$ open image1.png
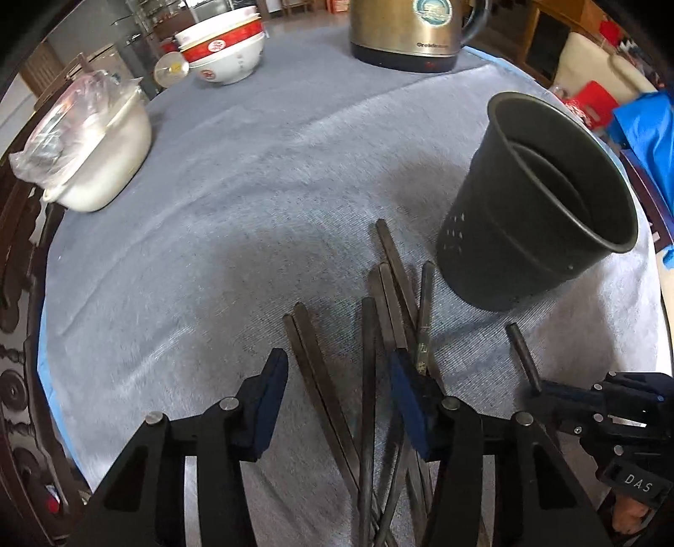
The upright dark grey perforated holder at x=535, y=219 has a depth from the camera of 6 centimetres.
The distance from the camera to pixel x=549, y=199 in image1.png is 5 centimetres.
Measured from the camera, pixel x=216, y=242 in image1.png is 17 centimetres away.
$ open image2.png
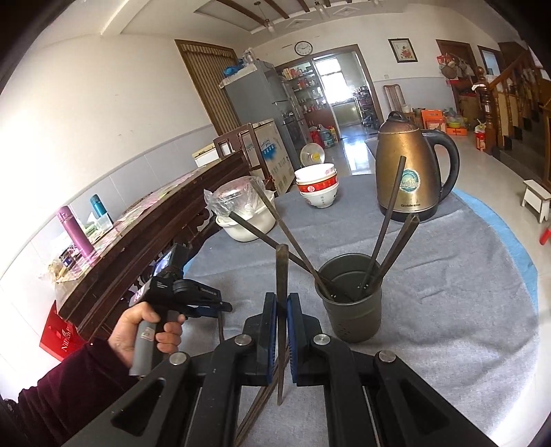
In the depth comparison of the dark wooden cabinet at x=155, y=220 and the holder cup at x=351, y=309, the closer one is the holder cup.
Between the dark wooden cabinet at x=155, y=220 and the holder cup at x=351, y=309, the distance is 57 centimetres.
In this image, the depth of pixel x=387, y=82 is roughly 285 centimetres.
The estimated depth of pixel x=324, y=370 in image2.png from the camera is 7 centimetres.
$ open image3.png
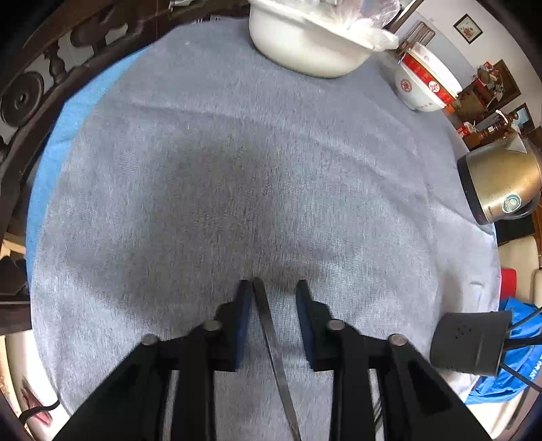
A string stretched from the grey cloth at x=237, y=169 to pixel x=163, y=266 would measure 8 centimetres.
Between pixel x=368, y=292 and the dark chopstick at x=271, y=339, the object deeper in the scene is pixel x=368, y=292.
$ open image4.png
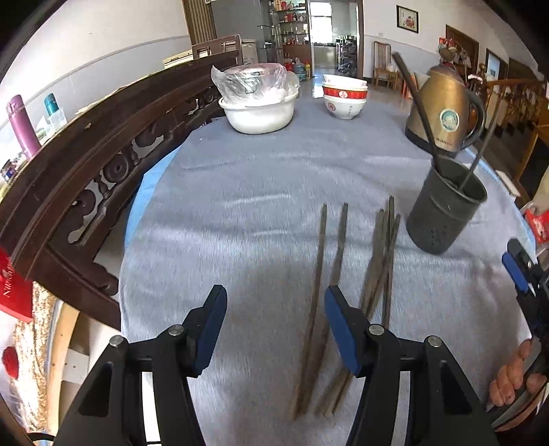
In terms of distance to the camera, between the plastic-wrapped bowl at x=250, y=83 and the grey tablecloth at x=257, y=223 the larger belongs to the plastic-wrapped bowl.
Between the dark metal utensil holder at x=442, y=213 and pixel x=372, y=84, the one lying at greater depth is pixel x=372, y=84.
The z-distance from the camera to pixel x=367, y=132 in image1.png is 19 centimetres.
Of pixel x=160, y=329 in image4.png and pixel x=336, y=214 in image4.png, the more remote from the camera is pixel x=336, y=214 in image4.png.
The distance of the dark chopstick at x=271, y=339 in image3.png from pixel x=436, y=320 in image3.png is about 21 centimetres.
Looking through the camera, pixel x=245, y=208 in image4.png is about 28 centimetres away.
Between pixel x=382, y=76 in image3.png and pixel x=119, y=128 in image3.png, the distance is 43 centimetres.
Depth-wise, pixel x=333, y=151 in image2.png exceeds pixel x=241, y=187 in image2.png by 287 centimetres.
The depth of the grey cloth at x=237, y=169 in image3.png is 14 centimetres.
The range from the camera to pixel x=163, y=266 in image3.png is 12 centimetres.
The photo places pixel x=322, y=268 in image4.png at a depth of 22 centimetres.
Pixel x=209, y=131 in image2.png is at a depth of 216 centimetres.
